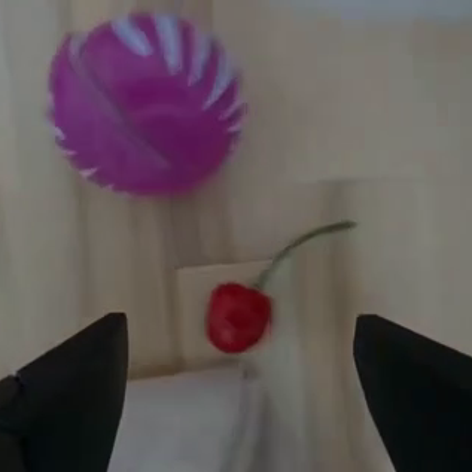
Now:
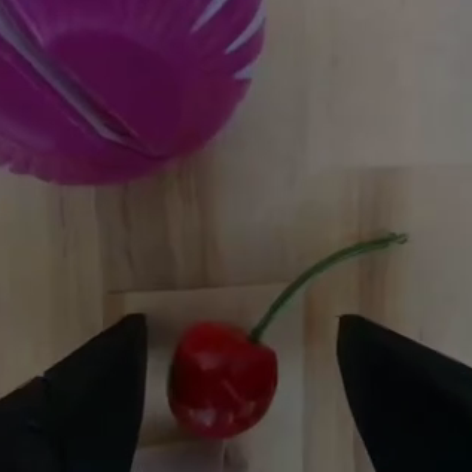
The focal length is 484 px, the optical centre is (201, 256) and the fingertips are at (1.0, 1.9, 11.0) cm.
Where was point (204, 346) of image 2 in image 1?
[226, 296]
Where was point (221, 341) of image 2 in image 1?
[236, 292]
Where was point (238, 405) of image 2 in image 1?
[249, 330]
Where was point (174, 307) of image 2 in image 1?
[208, 277]
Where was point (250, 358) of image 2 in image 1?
[256, 301]
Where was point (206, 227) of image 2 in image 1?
[225, 224]
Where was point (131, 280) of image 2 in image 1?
[178, 261]
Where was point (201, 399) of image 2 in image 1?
[226, 326]
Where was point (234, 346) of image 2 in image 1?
[245, 294]
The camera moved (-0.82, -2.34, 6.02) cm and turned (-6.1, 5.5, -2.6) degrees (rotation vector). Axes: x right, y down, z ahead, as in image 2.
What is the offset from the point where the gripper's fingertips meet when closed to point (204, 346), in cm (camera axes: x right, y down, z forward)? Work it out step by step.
Match in image 1: (226, 296)
Lens distortion: small
With the camera's turn undone = (226, 296) rotated by (6.1, -5.5, 2.6) degrees = (179, 244)
Parallax in y = 244 - 346 = -102 px
Pixels from centre = 244 - 256 = -12 px
Depth = (focal length × move down - pixels from centre × move ahead) / parallax = (484 × (-2.34) - (-12) × 6.02) / (-102) = (-1132.56 - (-72.24)) / (-102) = -1060.32 / (-102) = 10.4 cm
Right of the camera = (x - centre x) × depth / focal length = (204 - 201) × 10.4 / 484 = 0.1 cm
Down from the camera = (y - centre y) × depth / focal length = (346 - 256) × 10.4 / 484 = 1.9 cm
Offset = (right, down, depth) - fingertips = (0.1, 1.9, 10.4) - (1.0, 1.9, 11.0) = (-0.9, 0.0, -0.6) cm
If I closed now, would that point be between the fingertips? yes
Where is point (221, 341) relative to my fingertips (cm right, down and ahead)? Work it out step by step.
Match in image 1: (236, 292)
Lens distortion: small
With the camera's turn undone = (236, 292) rotated by (6.1, -5.5, 2.6) degrees = (189, 241)
Parallax in y = 241 - 341 = -100 px
Pixels from centre = 241 - 256 = -15 px
Depth = (focal length × move down - pixels from centre × move ahead) / parallax = (484 × (-2.34) - (-15) × 6.02) / (-100) = (-1132.56 - (-90.3)) / (-100) = -1042.26 / (-100) = 10.4 cm
Right of the camera = (x - centre x) × depth / focal length = (221 - 201) × 10.4 / 484 = 0.4 cm
Down from the camera = (y - centre y) × depth / focal length = (341 - 256) × 10.4 / 484 = 1.8 cm
Offset = (right, down, depth) - fingertips = (0.4, 1.8, 10.4) - (1.0, 1.9, 11.0) = (-0.6, -0.1, -0.6) cm
If I closed now, would that point be between the fingertips? yes
